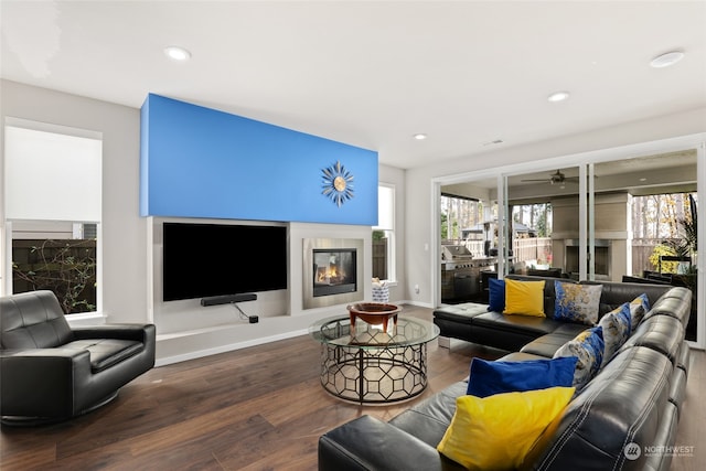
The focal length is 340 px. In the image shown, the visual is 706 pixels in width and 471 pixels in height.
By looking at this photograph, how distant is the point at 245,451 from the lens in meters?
2.06

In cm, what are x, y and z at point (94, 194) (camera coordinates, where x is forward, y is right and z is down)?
(350, -263, -42)

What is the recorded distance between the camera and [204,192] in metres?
3.76

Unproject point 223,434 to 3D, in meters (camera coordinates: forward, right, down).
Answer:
(2.25, -0.85, 1.30)

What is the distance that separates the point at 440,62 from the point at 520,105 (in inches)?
53.9

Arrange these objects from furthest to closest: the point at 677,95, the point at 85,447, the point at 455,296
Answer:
the point at 455,296 > the point at 677,95 > the point at 85,447

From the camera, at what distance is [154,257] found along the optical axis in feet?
11.7

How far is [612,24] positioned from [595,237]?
3079 mm

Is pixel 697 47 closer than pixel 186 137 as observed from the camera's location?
Yes

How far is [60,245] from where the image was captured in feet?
11.2

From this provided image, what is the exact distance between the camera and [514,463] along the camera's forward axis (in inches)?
41.8

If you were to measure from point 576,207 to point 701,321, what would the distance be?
1.81 meters

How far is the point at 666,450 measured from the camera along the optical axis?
127 cm

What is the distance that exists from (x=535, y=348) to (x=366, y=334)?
52.9 inches

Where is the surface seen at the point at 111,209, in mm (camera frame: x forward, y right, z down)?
(3553, -2491, -274)

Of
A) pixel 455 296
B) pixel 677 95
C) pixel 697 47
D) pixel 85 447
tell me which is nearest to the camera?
pixel 85 447

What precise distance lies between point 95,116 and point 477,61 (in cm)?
370

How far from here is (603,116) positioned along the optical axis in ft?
13.0

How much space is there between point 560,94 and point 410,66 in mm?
1634

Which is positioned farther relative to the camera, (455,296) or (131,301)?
(455,296)

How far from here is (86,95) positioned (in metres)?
3.41

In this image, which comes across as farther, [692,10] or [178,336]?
[178,336]

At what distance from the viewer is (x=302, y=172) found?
4.60 metres
